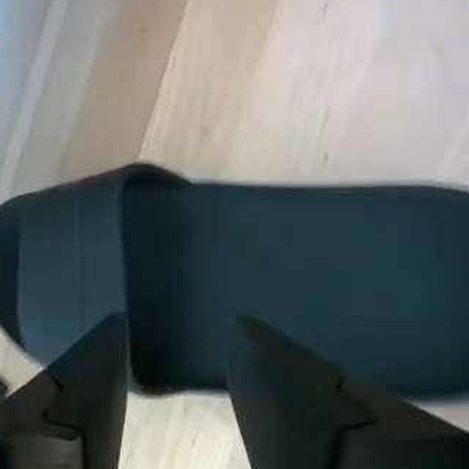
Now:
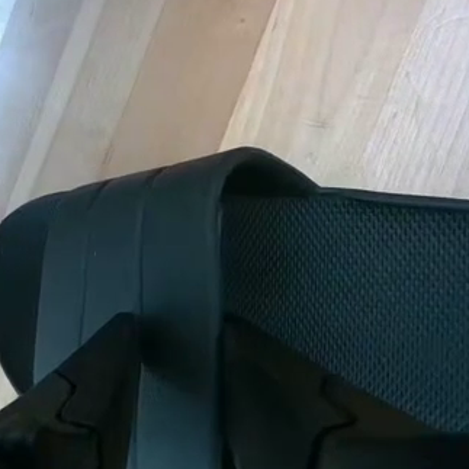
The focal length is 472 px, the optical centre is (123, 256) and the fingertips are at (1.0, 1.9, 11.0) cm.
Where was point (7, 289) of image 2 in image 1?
out of view
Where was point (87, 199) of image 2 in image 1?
[45, 202]
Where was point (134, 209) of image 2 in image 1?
[73, 208]
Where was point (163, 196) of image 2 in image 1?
[89, 199]
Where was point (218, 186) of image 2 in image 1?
[118, 192]
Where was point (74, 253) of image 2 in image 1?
[39, 245]
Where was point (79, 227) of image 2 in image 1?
[41, 225]
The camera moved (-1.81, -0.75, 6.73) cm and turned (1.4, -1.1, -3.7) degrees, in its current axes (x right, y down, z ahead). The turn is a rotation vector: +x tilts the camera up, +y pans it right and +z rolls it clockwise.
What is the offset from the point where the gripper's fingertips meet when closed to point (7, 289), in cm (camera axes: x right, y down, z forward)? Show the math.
Match in image 1: out of view, so can't triangulate
Estimated depth ≈ 16.1 cm
Right of the camera = (x - centre x) × depth / focal length = (7 - 123) × 16.1 / 472 = -4.0 cm
Down from the camera = (y - centre y) × depth / focal length = (289 - 256) × 16.1 / 472 = 1.1 cm
From the fingertips = (right, down, depth) - fingertips = (-4.0, 1.1, 16.1) - (1.0, 1.9, 11.0) = (-5.0, -0.8, 5.1) cm
Between the fingers? no
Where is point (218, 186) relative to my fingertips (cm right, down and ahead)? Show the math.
Match in image 1: (118, 192)
Lens distortion: small
Corrected for the turn = (118, 192) rotated by (-1.4, 1.1, 3.7) degrees = (131, 204)
Disparity in x = 131 - 218 = -87 px
Pixels from centre = 131 - 123 = 8 px
Depth = (focal length × move right - pixels from centre × move ahead) / disparity = (472 × (-1.81) - 8 × 6.73) / (-87) = (-854.32 - 53.84) / (-87) = -908.16 / (-87) = 10.4 cm
Right of the camera = (x - centre x) × depth / focal length = (218 - 123) × 10.4 / 472 = 2.1 cm
Down from the camera = (y - centre y) × depth / focal length = (186 - 256) × 10.4 / 472 = -1.5 cm
From the fingertips = (right, down, depth) - fingertips = (2.1, -1.5, 10.4) - (1.0, 1.9, 11.0) = (1.1, -3.4, -0.6) cm
Between the fingers? no
